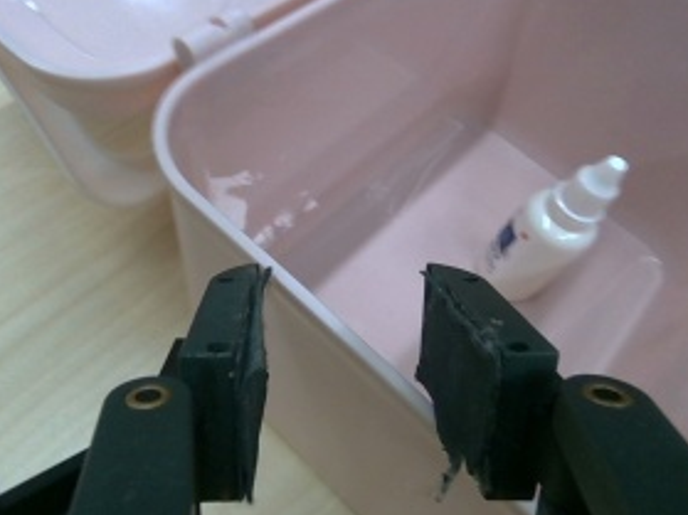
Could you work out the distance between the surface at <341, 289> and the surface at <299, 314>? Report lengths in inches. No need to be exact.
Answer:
6
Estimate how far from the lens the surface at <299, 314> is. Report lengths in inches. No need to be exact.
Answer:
4
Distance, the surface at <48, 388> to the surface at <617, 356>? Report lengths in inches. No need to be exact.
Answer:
10
